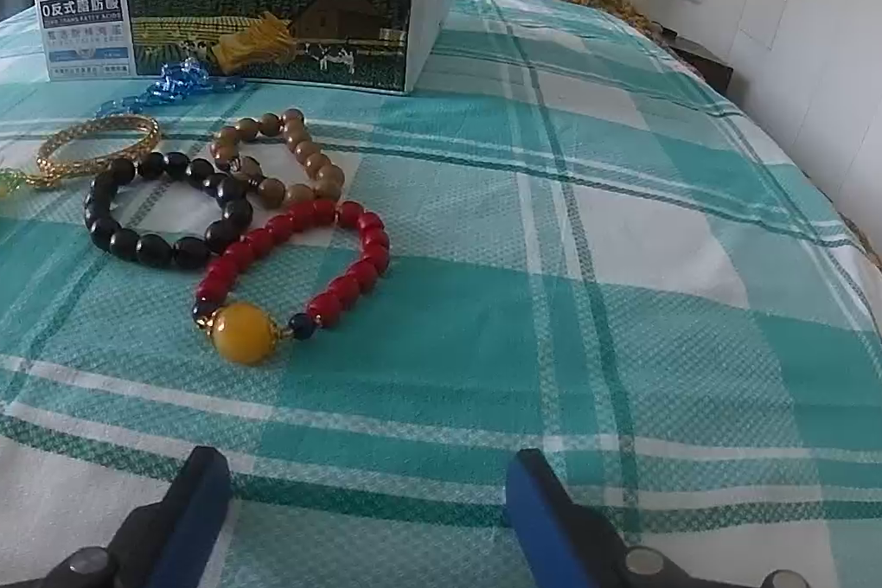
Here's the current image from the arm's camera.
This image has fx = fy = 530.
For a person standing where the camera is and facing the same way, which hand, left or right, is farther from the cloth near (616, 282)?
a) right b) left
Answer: b)
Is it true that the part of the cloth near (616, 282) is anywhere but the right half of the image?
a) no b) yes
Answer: a)
